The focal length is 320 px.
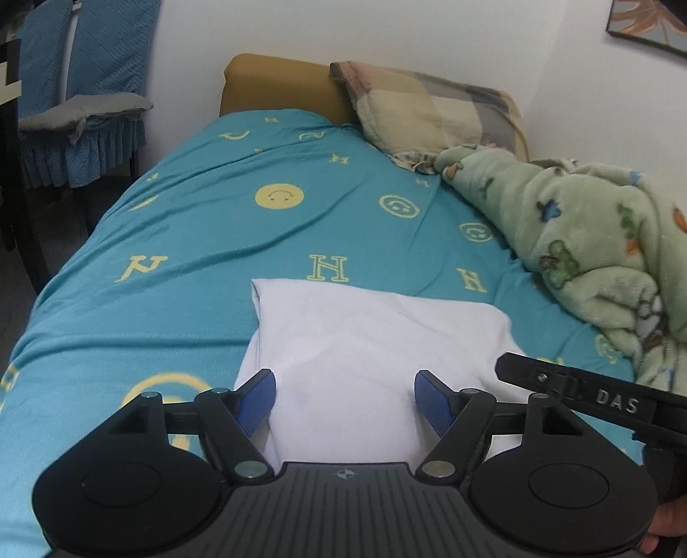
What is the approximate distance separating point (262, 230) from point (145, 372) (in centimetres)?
21.2

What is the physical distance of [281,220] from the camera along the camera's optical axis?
38.2 centimetres

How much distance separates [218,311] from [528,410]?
9.01 inches

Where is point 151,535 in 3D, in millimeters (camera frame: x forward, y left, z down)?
(35, 33, 40)

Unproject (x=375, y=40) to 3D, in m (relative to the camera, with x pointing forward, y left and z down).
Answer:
(0.807, -0.098, -0.864)

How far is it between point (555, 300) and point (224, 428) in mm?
536

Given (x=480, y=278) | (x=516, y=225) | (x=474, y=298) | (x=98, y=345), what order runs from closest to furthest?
1. (x=98, y=345)
2. (x=474, y=298)
3. (x=480, y=278)
4. (x=516, y=225)

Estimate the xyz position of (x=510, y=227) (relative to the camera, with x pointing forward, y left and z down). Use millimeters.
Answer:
(513, -295, -128)

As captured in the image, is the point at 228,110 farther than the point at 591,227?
Yes

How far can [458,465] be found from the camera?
0.061 m

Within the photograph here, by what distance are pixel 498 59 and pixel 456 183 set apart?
0.741 m

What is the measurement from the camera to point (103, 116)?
1.834 feet

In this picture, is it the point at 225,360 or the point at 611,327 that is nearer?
the point at 225,360

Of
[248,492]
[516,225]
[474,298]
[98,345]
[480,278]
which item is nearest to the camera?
[248,492]

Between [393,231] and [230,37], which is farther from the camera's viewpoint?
[230,37]

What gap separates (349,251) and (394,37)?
3.115 ft

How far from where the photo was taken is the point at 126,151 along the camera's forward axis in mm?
783

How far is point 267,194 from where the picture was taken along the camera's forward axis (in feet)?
1.401

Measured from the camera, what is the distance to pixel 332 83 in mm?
794

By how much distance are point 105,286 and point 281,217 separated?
0.747ft

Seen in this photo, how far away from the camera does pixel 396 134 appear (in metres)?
0.724

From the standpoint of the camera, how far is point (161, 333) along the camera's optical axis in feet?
0.691

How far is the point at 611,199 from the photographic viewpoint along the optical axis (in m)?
0.372
